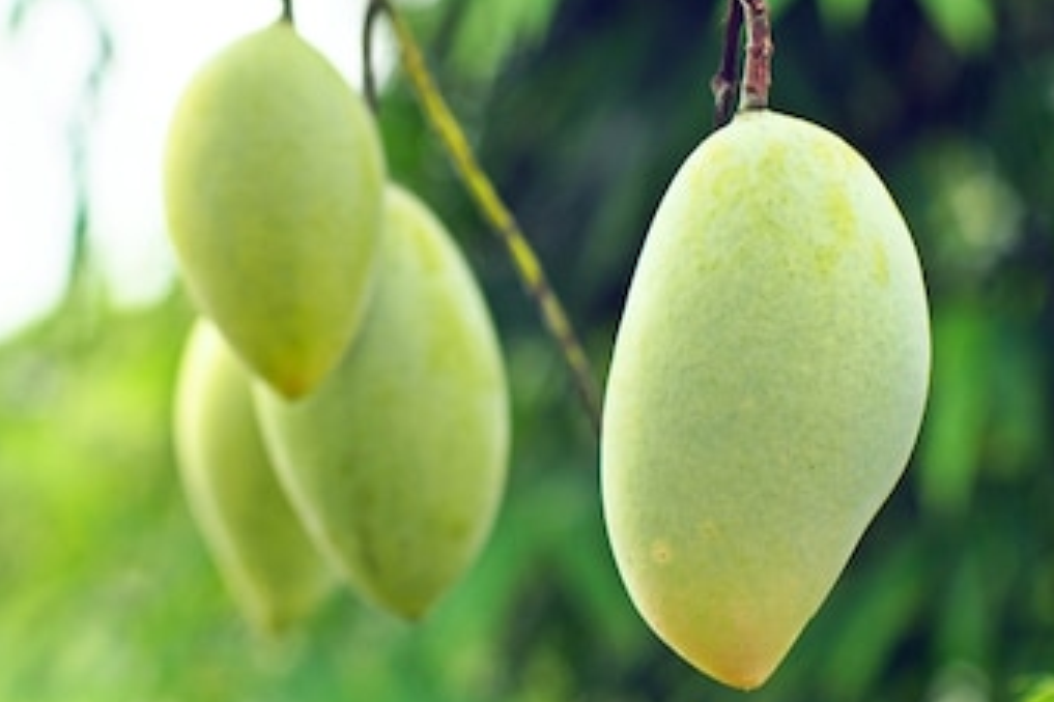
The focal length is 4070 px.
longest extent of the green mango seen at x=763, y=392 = 12 cm
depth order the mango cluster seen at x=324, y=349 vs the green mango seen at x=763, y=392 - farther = The mango cluster
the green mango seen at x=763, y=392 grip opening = 7 cm
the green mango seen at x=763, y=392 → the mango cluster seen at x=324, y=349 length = 20 cm
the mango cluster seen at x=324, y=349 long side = 16 cm
